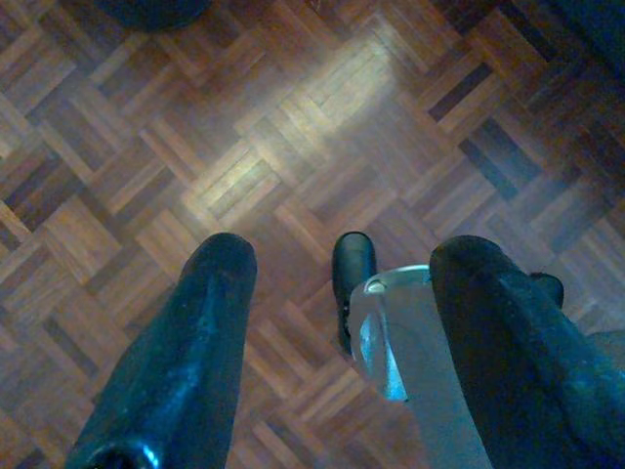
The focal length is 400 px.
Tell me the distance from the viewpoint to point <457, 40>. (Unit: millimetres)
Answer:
635
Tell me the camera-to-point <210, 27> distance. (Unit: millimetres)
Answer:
641
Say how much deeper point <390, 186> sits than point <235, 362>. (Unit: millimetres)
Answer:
568
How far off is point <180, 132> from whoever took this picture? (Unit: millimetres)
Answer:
648
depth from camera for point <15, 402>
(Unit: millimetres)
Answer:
657
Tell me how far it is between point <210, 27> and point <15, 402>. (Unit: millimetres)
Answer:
704
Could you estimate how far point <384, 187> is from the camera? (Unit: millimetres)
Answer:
644
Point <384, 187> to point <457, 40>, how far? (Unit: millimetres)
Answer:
270
